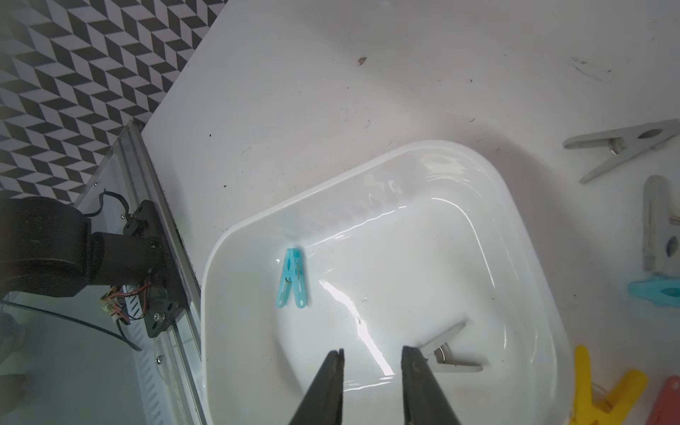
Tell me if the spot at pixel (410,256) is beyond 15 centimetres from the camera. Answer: yes
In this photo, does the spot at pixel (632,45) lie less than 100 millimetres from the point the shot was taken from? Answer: no
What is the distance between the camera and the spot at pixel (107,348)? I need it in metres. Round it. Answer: 0.37 metres
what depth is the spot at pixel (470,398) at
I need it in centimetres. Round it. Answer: 16 centimetres
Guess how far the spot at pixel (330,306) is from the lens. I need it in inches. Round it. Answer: 9 inches
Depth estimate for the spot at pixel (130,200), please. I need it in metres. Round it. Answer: 0.41 metres
